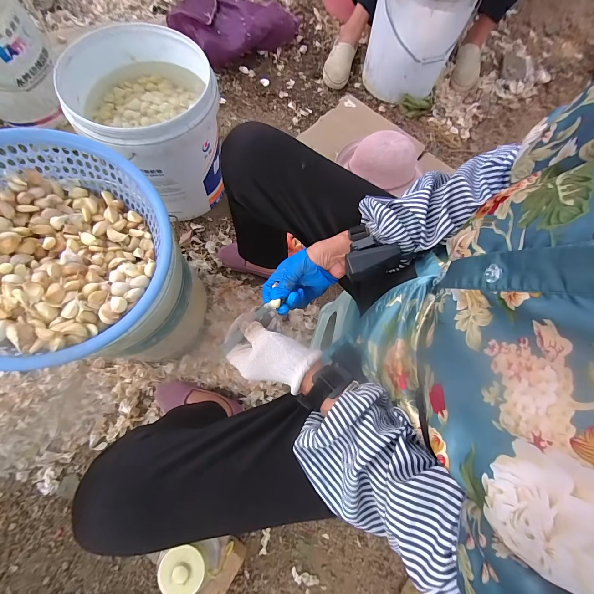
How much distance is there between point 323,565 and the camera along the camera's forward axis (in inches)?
25.80

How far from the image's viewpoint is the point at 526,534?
14.8 cm

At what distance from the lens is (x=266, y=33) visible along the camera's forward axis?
110.1cm

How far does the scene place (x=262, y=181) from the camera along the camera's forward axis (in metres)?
0.430

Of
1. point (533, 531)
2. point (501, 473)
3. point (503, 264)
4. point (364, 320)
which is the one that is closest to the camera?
point (533, 531)

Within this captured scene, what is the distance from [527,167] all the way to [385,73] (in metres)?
0.990

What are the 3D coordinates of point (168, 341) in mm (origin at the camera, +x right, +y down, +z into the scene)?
(-301, 104, 702)

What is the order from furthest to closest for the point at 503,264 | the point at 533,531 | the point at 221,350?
the point at 221,350, the point at 503,264, the point at 533,531

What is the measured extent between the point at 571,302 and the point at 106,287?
0.528 m

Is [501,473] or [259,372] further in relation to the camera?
[259,372]

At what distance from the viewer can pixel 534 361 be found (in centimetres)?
16.6

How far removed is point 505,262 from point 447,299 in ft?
0.208

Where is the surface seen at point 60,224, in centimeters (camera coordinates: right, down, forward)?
(-38.8, -11.9, 49.1)

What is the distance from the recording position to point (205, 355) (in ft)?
2.520

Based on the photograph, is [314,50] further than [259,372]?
Yes

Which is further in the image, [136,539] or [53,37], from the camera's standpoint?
[53,37]

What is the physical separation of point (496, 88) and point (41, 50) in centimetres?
152.6

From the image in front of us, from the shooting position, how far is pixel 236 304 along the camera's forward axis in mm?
762

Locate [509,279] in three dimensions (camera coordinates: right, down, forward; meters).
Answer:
(0.134, -0.011, 0.188)

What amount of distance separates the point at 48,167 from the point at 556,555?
714mm

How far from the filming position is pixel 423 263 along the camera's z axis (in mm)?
364

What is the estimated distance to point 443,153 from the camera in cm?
105.1

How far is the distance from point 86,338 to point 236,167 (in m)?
0.324
